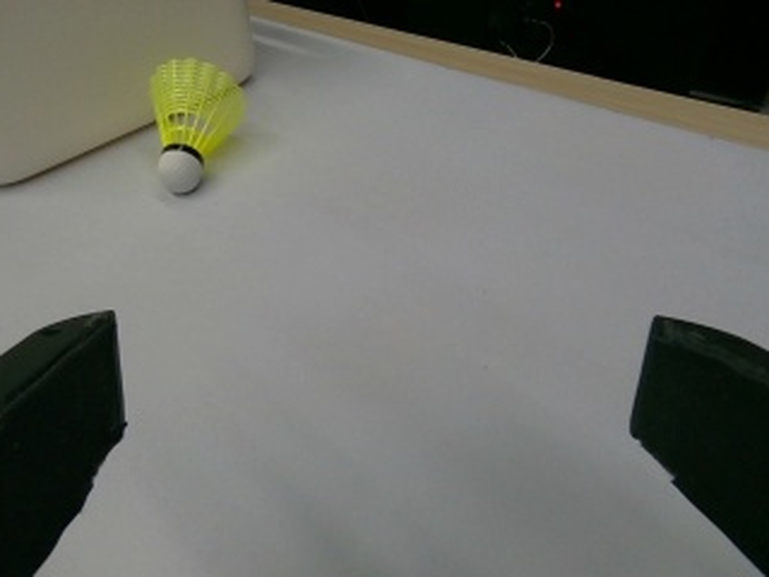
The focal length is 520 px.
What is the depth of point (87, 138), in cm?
36.9
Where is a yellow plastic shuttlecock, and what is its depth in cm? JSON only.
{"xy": [198, 102], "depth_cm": 33.1}
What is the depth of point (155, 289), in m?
0.268
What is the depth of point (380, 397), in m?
0.207
